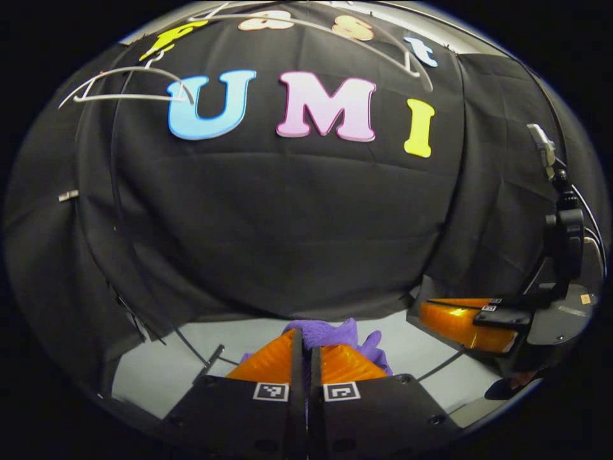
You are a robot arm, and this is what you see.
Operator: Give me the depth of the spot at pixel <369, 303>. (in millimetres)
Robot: About 964 mm
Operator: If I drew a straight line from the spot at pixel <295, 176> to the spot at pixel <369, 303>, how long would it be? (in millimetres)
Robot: About 795 mm
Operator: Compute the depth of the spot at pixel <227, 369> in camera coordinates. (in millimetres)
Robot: About 707 mm
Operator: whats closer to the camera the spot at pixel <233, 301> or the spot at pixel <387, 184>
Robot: The spot at pixel <387, 184>
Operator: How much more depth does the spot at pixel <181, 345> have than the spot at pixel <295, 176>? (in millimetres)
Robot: About 148 mm
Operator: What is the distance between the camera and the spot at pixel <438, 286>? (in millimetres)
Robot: About 914 mm
